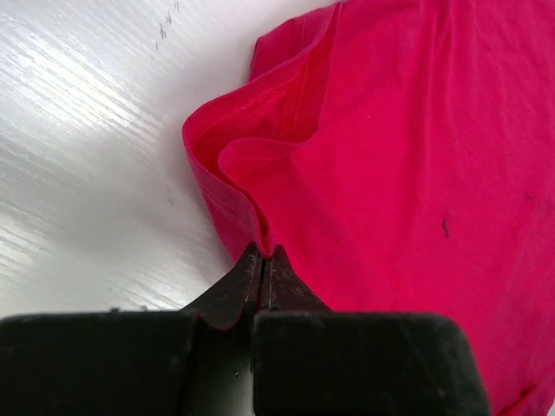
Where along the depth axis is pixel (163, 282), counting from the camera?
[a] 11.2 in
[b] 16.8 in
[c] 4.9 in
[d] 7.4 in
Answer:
d
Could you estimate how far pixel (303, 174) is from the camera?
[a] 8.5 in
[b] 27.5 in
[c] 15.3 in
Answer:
a
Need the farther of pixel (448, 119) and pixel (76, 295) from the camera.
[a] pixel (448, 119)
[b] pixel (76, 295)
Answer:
a
